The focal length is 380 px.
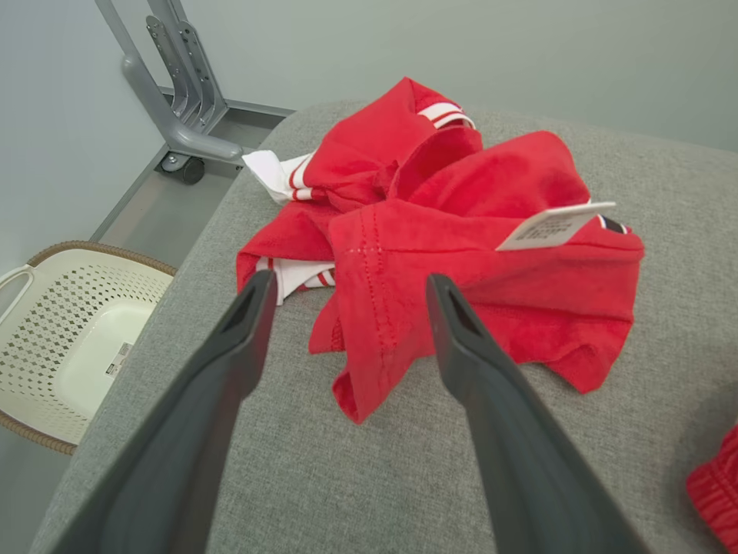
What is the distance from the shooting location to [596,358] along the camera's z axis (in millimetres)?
166

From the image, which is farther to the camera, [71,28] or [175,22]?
[175,22]

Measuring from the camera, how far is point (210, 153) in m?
0.68

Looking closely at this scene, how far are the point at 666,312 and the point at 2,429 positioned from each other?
2.504 feet

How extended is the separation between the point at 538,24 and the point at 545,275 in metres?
0.47

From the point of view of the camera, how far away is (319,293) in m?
0.21

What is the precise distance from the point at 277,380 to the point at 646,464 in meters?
0.17

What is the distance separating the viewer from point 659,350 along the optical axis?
0.608 feet

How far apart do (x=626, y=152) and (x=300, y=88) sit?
530 millimetres

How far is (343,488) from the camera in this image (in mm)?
166

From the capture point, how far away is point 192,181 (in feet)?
2.41

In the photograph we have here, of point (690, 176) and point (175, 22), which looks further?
point (175, 22)

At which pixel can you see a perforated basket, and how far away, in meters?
(71, 347), 0.554 meters

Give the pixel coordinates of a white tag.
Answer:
(552, 226)

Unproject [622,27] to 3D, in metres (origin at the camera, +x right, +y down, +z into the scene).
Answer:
(0.303, -0.298, 0.446)

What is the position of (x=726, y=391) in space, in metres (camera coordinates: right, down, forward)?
(0.162, 0.052, 0.176)

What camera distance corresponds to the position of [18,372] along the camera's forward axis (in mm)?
487

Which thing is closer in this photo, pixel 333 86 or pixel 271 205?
pixel 271 205

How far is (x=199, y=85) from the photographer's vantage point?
661 mm
